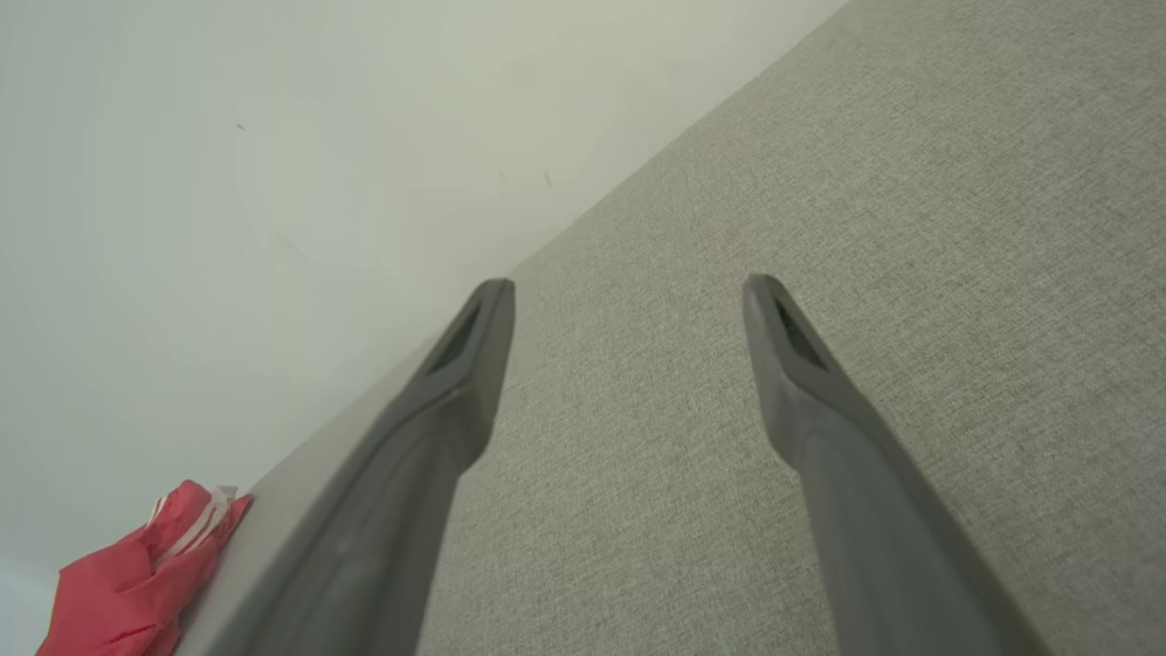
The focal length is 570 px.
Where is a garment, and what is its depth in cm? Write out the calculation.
Location: (139, 579)
Edges: (96, 551), (192, 601)
Span in the image = sqrt((192 - 96)^2 + (601 - 551)^2) = 108 px
Actual span ≈ 9.0 cm
Depth = focal length * actual span / span in the image = 570 * 9.0 / 108 = 47.5 cm
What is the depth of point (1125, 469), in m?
0.141
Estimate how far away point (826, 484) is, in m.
0.075
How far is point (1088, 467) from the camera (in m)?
0.147
